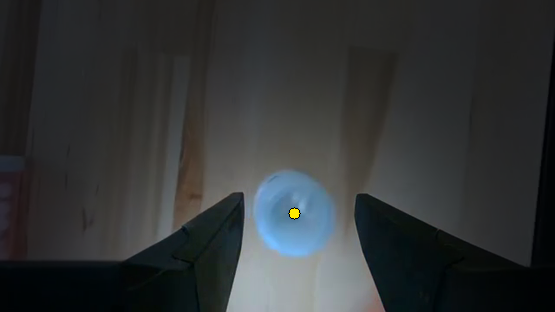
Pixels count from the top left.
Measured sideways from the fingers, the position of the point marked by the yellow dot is 0.4 centimetres to the left.
